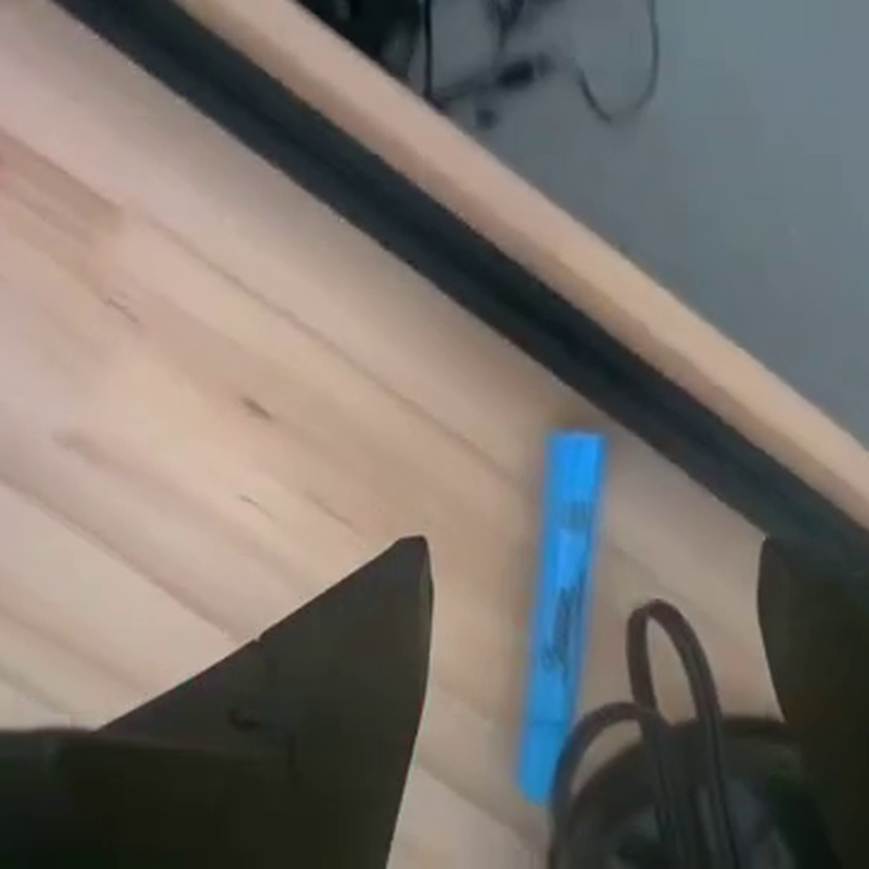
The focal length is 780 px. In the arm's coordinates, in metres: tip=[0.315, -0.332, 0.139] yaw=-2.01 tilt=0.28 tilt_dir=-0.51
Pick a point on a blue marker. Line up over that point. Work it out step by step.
Blue marker: pixel (573, 474)
Spot straight below the gripper: (553, 464)
Gap right in the image ≈ 0.007 m
Gap up in the image ≈ -0.002 m
Image right, in the arm's axes = (cos(yaw), sin(yaw)) = (cos(-2.01), sin(-2.01)) = (-0.425, -0.905)
Image up, in the arm's axes = (-sin(yaw), cos(yaw)) = (0.905, -0.425)
Move = gap right · image right + gap up · image up = 0.007 · (-0.425, -0.905) + (-0.002) · (0.905, -0.425) = (-0.005, -0.005) m
Goal = tip + move = (0.315, -0.332) + (-0.005, -0.005) = (0.310, -0.337) m
Distance to move = √((-0.005)² + (-0.005)²) = 0.007 m
Lined up already (within 0.02 m)? 0.007 < 0.02, so yes
